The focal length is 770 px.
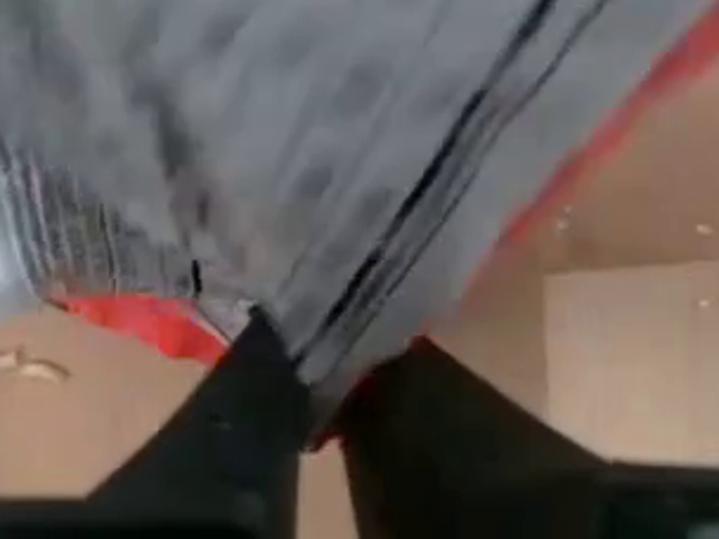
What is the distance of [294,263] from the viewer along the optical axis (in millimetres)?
97

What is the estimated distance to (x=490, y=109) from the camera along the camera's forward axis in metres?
0.090

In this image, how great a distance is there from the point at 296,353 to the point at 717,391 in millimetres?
64

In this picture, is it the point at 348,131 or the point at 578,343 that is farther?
the point at 578,343

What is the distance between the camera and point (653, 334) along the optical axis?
11.4cm

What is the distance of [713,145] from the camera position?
10.5 centimetres

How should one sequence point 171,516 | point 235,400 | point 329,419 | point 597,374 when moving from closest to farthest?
point 171,516
point 235,400
point 329,419
point 597,374

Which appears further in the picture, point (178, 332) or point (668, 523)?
point (178, 332)

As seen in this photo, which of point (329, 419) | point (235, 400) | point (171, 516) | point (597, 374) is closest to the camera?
point (171, 516)

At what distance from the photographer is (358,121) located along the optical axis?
0.299 ft

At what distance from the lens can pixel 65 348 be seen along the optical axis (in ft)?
0.385

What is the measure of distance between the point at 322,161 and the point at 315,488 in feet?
0.191

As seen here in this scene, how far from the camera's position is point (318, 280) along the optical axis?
96 mm

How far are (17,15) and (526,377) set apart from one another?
0.085 metres

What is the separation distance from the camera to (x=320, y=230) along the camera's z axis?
0.312ft

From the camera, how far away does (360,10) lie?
8.7 cm

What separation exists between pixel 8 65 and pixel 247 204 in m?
0.034

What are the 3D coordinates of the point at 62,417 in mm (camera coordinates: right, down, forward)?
(-49, 24, 122)

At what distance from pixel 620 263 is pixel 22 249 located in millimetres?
80

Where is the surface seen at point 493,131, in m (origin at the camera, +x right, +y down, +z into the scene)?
(0.015, -0.016, 0.091)

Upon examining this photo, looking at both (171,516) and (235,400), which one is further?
(235,400)

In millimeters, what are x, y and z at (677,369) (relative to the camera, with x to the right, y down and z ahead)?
(43, 14, 116)

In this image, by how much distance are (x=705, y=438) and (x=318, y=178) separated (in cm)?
6.9
